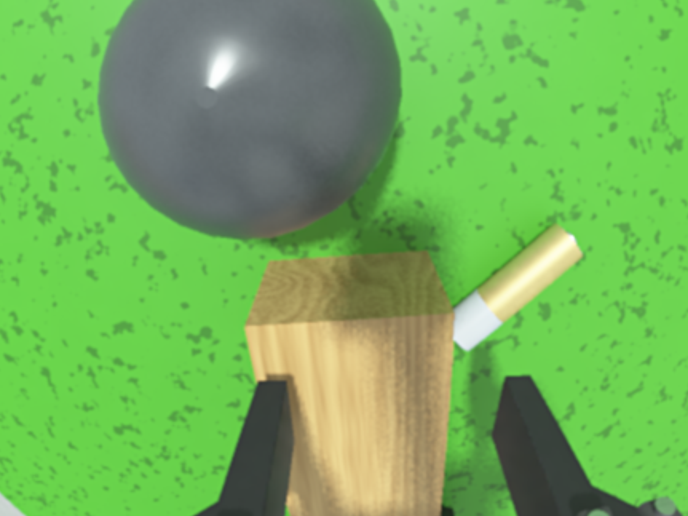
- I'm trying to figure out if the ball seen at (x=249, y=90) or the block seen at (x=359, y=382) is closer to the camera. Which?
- Looking at the ball seen at (x=249, y=90) and the block seen at (x=359, y=382), the camera sits closer to the ball.
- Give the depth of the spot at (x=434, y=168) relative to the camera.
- The scene depth at the spot at (x=434, y=168) is 5.4 inches.
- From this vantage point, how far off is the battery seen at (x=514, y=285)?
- As far as I can tell, the battery seen at (x=514, y=285) is 5.4 inches from the camera.
